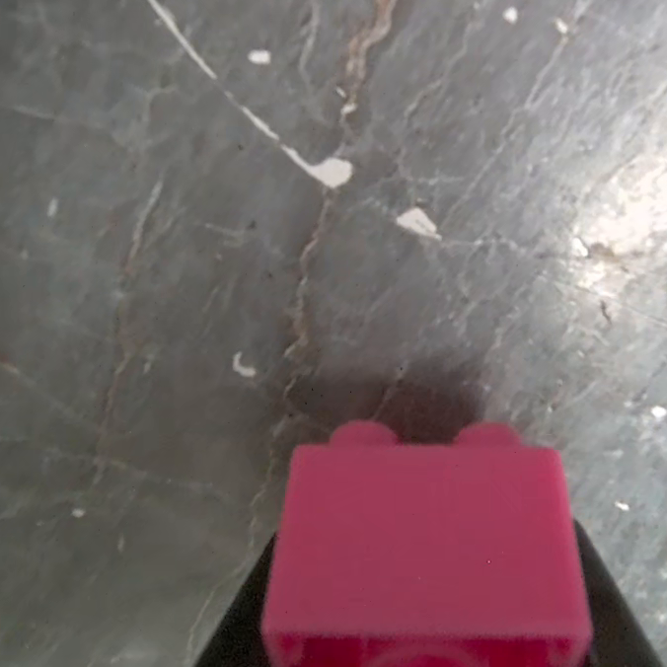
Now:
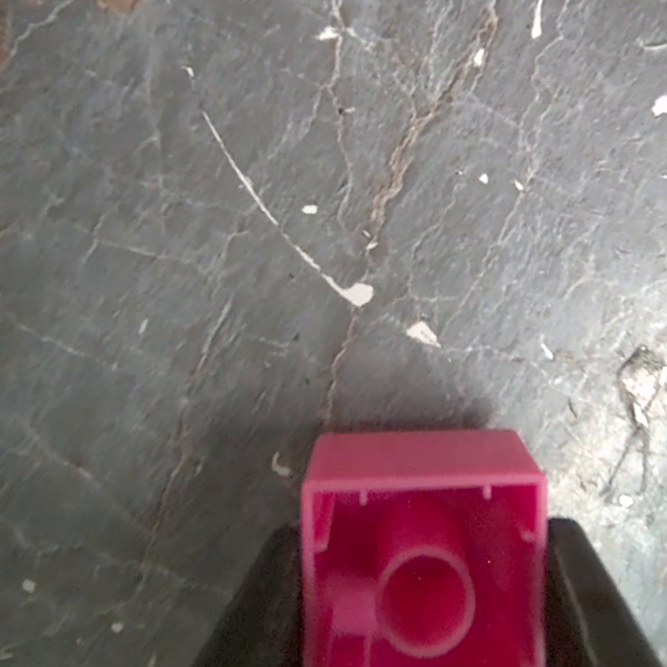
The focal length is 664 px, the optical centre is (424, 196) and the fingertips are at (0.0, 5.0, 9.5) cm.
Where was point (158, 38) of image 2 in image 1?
out of view
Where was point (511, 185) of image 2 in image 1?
[550, 24]
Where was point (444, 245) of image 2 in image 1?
[450, 109]
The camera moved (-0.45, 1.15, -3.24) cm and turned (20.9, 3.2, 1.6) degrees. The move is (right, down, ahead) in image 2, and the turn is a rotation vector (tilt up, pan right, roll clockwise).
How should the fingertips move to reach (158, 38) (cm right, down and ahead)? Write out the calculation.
In image 1: out of view, so can't triangulate
Depth by eye: about 10.5 cm
Right of the camera: about -4.2 cm
Down from the camera: about -2.3 cm
From the fingertips = (right, down, depth) - fingertips = (-4.2, -2.3, 10.5) - (0.0, 5.0, 9.5) = (-4.2, -7.3, 1.0) cm
Is that point where the fingertips would close? no
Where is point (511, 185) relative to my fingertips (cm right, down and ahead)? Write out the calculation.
In image 1: (550, 24)
Lens distortion: small, but non-square pixels can throw off triangulation
Depth by eye: about 11.1 cm
Right of the camera = (x - centre x) * depth / focal length = (511 - 424) * 11.1 / 664 = 1.5 cm
Down from the camera = (y - centre y) * depth / focal length = (185 - 196) * 11.1 / 664 = -0.2 cm
From the fingertips = (right, down, depth) - fingertips = (1.5, -0.2, 11.1) - (0.0, 5.0, 9.5) = (1.5, -5.2, 1.6) cm
Is that point where the fingertips would close? no
